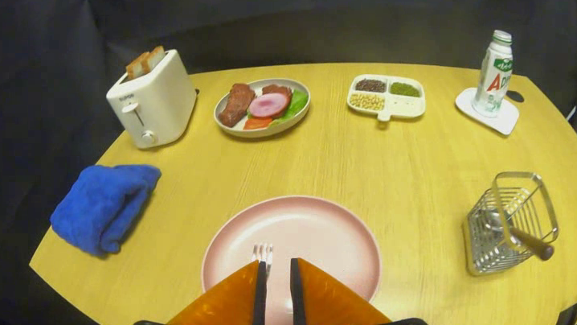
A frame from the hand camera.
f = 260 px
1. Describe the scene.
A gripper with orange fingers reaches over a light wooden table with a pink plate near the middle. Around it are a white toaster, a blue cloth, a dish of food, a small divided tray, a white bottle and a metal wire basket. The background is dark.
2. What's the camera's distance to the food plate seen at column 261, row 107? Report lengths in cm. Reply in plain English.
It's about 48.4 cm away.
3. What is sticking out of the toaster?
Slices of bread
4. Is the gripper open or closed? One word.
Open
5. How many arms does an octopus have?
An octopus has eight arms.
